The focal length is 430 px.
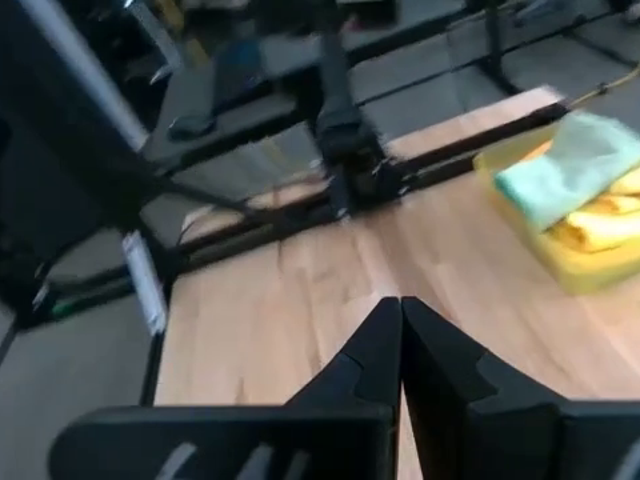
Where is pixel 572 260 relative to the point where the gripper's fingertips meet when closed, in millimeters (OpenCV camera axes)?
(262, 4, 350)

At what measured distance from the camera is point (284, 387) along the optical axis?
1.713ft

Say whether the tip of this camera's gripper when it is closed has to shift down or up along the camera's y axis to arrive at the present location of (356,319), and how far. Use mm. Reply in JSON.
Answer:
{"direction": "down", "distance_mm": 84}

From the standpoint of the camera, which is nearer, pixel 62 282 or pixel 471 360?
pixel 471 360

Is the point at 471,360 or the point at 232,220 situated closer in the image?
the point at 471,360

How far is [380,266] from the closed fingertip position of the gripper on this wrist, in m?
0.51

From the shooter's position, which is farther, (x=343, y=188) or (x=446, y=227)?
(x=343, y=188)

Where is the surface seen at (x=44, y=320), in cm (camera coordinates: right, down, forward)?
(-46.5, 13.7, 77.9)

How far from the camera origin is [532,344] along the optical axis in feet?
1.47

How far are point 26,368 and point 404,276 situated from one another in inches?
78.22

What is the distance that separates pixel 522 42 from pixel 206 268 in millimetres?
2984

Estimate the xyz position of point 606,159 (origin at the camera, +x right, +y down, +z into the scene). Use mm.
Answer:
(349, -99, 493)

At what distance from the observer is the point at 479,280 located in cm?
53.5

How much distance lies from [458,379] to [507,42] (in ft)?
11.22

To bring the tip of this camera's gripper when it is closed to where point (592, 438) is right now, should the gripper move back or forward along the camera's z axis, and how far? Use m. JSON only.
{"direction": "back", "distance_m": 0.074}

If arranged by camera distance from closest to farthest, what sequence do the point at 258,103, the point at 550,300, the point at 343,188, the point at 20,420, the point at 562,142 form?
the point at 550,300 < the point at 562,142 < the point at 343,188 < the point at 258,103 < the point at 20,420

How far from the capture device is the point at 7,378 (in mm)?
1942

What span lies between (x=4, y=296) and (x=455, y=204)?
72.8 cm

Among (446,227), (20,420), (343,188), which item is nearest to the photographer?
(446,227)

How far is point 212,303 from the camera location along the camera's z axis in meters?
0.68

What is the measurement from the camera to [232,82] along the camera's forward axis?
1138mm

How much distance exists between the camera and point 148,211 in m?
0.69

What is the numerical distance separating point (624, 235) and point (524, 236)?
5.00 inches

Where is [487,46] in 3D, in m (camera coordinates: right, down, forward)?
(1.139, -1.321, 2.831)

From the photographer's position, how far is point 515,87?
243.8 centimetres

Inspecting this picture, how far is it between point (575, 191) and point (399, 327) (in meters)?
0.51

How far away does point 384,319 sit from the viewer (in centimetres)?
8.9
